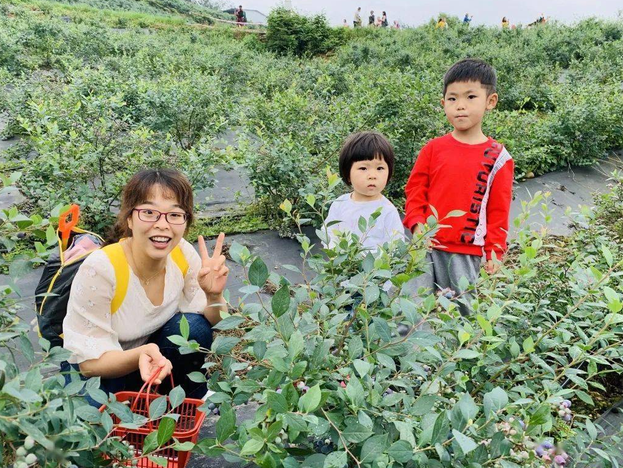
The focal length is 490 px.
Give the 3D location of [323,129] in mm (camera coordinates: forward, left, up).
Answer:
(4785, -113, 1019)

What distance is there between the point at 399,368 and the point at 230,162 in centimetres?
264

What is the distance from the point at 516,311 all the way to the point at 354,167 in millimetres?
1131

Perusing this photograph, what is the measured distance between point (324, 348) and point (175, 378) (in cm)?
127

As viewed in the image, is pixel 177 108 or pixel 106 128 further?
pixel 177 108

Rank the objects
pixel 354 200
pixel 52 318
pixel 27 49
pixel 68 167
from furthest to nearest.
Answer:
pixel 27 49 > pixel 68 167 > pixel 354 200 > pixel 52 318

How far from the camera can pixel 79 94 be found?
4.92m

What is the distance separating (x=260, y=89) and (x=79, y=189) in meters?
5.75

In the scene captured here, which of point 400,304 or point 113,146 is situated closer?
point 400,304

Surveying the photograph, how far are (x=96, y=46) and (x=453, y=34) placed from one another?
37.0 feet

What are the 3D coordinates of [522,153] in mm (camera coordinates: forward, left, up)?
(5796, -2485, 944)

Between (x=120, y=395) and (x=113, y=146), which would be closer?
(x=120, y=395)

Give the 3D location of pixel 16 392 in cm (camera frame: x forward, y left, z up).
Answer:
(79, 47, -25)

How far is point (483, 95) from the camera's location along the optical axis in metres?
2.51

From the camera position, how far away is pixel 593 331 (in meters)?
1.57

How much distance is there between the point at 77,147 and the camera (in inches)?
147

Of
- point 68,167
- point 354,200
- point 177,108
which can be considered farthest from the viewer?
point 177,108

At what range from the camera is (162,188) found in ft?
6.20

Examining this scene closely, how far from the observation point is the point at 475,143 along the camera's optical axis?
259 cm

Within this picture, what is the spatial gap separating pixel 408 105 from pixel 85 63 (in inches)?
328

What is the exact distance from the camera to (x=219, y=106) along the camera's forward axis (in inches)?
210

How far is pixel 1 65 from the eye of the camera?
8.65 meters

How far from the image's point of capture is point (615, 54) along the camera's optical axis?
11.0m
